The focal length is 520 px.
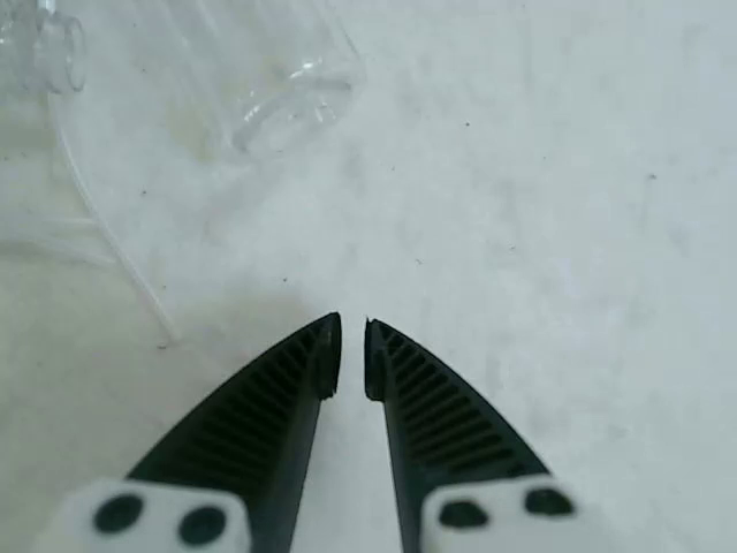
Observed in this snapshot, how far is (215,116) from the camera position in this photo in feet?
0.526

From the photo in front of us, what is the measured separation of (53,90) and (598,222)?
175 millimetres

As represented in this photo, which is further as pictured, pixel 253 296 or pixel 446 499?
pixel 253 296

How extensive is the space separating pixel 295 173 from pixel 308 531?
0.347ft

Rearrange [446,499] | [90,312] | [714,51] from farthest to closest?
[714,51]
[90,312]
[446,499]

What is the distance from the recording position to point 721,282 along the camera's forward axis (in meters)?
0.174

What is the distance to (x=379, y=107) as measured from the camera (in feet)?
0.549

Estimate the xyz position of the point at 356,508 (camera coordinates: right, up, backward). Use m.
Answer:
(-0.007, -0.067, -0.151)

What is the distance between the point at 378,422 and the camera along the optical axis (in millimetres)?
155

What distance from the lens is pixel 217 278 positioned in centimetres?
15.5

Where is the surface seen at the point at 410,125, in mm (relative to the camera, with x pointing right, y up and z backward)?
(10, 49, -169)

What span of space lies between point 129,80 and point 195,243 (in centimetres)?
5.4

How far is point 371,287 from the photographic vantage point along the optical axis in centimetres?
16.1

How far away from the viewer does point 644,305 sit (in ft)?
0.561

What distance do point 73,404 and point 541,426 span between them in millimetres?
137

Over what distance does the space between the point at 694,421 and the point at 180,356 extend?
0.162 metres

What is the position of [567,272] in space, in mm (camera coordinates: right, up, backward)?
(61, 1, -170)

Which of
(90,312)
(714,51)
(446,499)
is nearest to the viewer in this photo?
(446,499)

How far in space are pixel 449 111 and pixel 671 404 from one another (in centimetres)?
11.9

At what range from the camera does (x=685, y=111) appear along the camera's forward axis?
181 millimetres

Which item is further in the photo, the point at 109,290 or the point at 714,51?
the point at 714,51

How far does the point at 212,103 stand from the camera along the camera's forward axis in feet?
0.527

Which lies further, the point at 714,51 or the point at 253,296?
the point at 714,51
